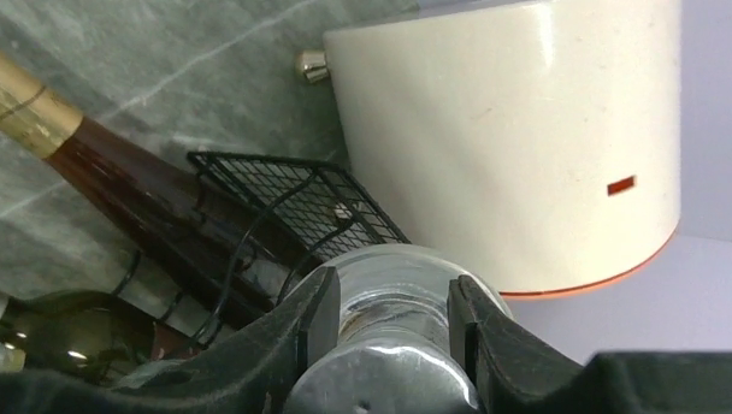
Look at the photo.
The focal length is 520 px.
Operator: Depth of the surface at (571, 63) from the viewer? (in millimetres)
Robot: Around 261 millimetres.
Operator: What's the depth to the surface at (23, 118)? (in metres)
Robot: About 0.250 metres from the camera.
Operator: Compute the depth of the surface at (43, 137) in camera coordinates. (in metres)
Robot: Depth: 0.256 metres.
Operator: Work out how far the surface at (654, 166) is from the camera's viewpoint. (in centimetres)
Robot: Looks like 30.1 centimetres.
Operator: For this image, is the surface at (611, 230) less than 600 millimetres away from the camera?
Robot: Yes.
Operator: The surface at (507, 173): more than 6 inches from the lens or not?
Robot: Yes.
